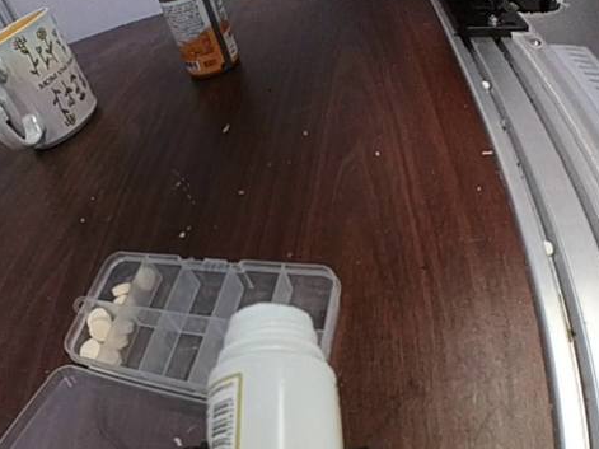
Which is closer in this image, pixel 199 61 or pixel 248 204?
pixel 248 204

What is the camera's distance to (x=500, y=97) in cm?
27.8

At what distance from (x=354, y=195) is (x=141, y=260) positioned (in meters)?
0.12

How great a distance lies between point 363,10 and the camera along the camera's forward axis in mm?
429

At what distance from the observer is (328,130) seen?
28.5cm

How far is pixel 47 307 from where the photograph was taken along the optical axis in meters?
0.23

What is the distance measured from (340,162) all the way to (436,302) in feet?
0.37

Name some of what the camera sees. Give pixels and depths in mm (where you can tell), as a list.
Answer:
- pills (104, 326): 195 mm
- dark counter (388, 146): 262 mm
- clear pill box (286, 293)
- uncapped white bottle (277, 426): 80 mm

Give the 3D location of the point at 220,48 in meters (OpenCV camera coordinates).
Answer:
(-0.069, -0.160, 0.363)

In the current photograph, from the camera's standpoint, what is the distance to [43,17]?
0.990ft

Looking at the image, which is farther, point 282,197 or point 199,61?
point 199,61

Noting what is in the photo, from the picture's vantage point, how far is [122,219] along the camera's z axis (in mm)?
266

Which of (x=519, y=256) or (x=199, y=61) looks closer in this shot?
(x=519, y=256)

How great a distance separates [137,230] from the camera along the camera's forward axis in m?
0.26

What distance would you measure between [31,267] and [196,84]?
22.1 cm

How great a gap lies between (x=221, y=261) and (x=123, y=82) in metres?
0.33

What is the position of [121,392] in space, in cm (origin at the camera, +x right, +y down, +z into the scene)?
(-8.3, 7.8, 17.7)

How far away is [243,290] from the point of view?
0.664 ft
